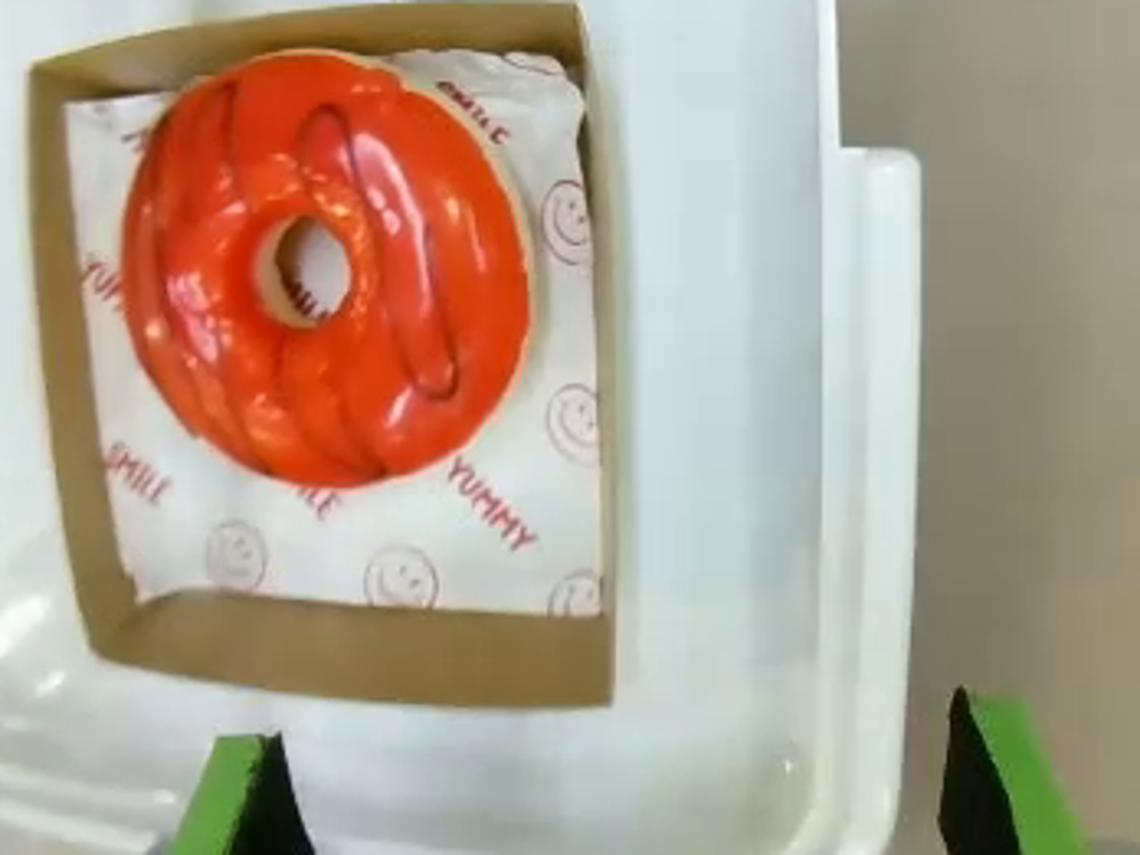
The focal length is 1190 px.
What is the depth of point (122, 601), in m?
0.28
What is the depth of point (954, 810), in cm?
13.3
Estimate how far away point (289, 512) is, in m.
0.28
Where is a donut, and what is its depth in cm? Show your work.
Pixel: (365, 394)
Edge pixels: (327, 54), (327, 486)
Size in pixels = 486 - 54 = 432 px
Real size ≈ 8.8 cm
Distance = focal length · real size / size in pixels = 1190 · 8.8 / 432 = 24.2 cm
